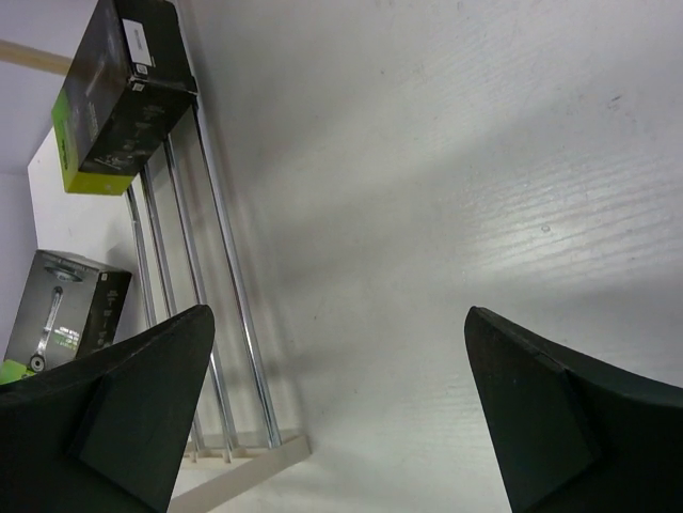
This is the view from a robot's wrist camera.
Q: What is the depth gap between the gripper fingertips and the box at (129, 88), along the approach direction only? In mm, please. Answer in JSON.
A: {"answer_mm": 212}
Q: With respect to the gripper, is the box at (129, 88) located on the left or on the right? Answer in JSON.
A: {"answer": "left"}
